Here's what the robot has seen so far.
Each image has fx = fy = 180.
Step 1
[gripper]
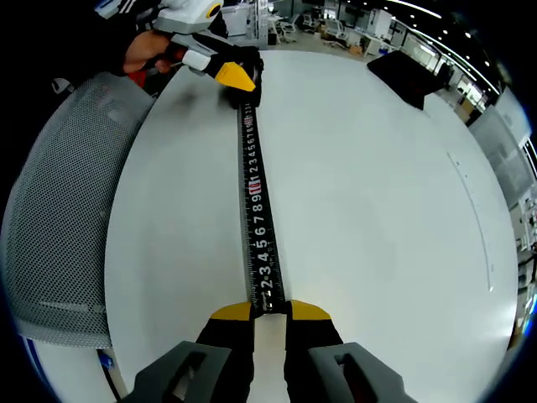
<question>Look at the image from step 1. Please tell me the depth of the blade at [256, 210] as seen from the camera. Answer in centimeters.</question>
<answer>14.1 centimeters</answer>
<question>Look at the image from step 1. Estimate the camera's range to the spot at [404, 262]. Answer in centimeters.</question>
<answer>13.5 centimeters</answer>
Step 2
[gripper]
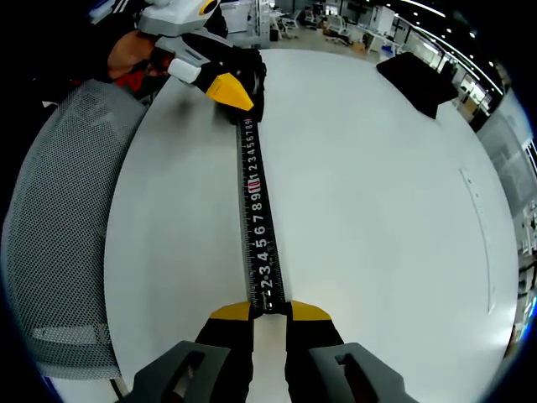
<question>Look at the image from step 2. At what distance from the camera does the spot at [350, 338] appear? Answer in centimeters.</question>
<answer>11.1 centimeters</answer>
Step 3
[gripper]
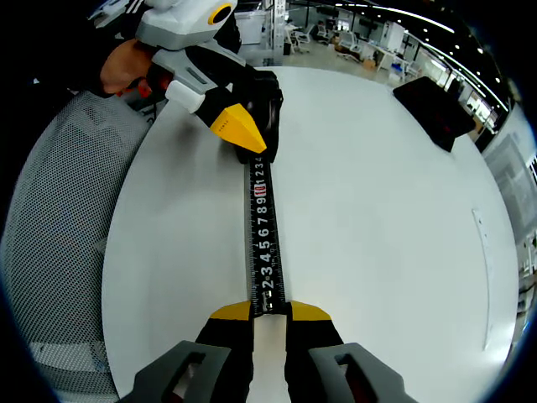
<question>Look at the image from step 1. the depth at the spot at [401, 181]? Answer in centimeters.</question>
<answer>16.9 centimeters</answer>
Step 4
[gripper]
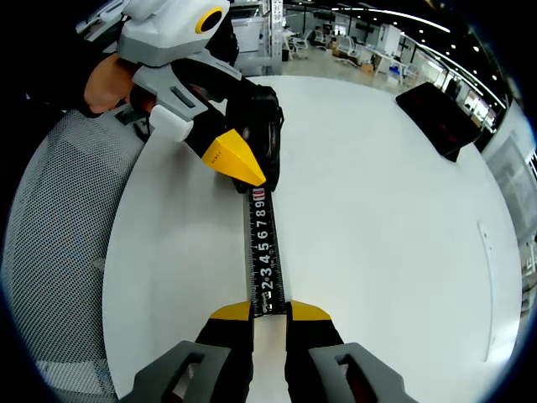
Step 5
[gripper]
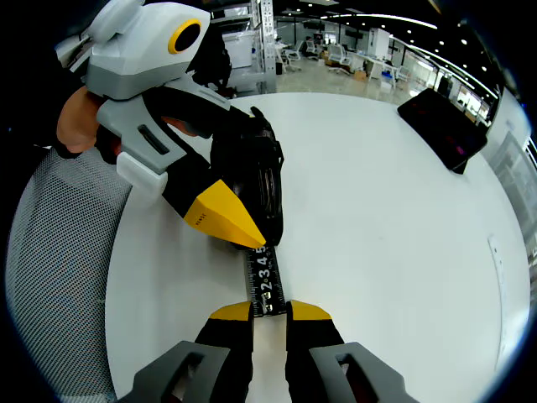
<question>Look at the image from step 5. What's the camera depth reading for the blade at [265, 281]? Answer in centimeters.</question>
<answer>11.8 centimeters</answer>
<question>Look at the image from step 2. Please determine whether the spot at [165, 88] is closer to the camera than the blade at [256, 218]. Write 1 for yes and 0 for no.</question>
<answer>0</answer>
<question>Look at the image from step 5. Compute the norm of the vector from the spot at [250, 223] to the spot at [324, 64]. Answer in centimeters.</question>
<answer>456.6 centimeters</answer>
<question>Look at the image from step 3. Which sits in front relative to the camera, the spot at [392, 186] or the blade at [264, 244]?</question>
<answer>the blade at [264, 244]</answer>
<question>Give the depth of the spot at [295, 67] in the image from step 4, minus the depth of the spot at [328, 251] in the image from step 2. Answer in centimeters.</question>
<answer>200.5 centimeters</answer>
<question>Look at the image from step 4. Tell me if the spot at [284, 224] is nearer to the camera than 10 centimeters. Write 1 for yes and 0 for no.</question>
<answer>0</answer>
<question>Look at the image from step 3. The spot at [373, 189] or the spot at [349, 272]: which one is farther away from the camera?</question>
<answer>the spot at [373, 189]</answer>
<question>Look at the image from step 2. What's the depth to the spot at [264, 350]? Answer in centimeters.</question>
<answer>10.9 centimeters</answer>
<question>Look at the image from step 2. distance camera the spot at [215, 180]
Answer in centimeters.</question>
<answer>17.1 centimeters</answer>
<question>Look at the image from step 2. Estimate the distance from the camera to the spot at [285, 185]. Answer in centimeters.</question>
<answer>16.7 centimeters</answer>
